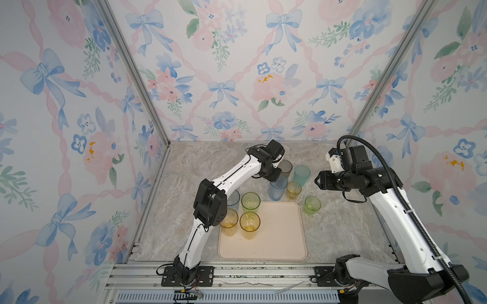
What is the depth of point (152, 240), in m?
0.849
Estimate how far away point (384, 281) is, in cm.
49.5
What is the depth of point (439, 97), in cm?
68.3
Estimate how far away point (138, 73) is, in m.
0.918
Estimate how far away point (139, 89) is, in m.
0.954
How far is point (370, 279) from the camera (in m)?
0.556
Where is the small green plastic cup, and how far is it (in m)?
(312, 204), 0.951 m
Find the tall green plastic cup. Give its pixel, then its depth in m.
(252, 200), 0.808 m
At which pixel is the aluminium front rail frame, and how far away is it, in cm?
(246, 283), 74.4 cm
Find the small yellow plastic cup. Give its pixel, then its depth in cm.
(293, 188), 100.2 cm
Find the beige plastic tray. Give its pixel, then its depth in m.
(281, 235), 0.868 m
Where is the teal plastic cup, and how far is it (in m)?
(302, 172), 0.970 m
